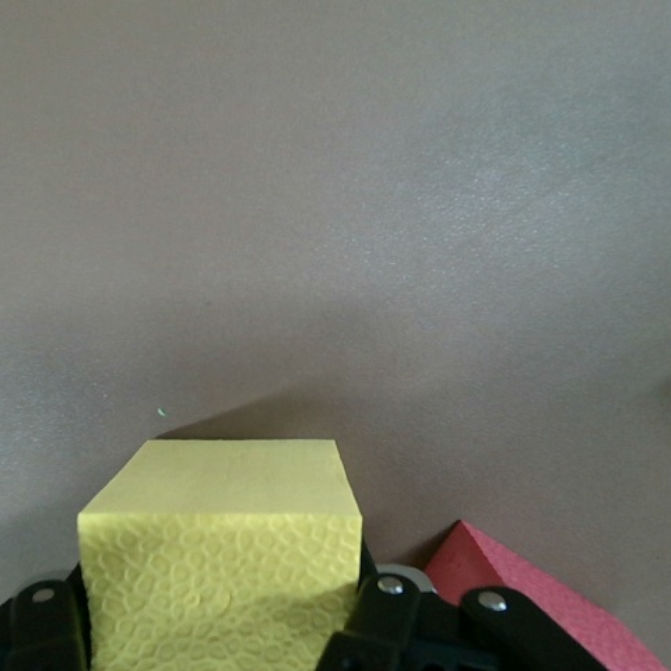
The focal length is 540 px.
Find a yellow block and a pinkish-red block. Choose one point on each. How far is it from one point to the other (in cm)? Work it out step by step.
Yellow block: pixel (220, 545), depth: about 11.4 cm
Pinkish-red block: pixel (469, 559), depth: about 15.5 cm
Gap in the image plane: about 7.1 cm
Depth gap = 15.5 - 11.4 = 4.1 cm
Distance = sqrt(gap in the image plane^2 + depth gap^2) = sqrt(7.1^2 + 4.1^2) = 8.2 cm
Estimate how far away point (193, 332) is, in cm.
17.2
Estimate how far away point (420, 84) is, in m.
0.163
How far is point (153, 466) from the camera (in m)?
0.147
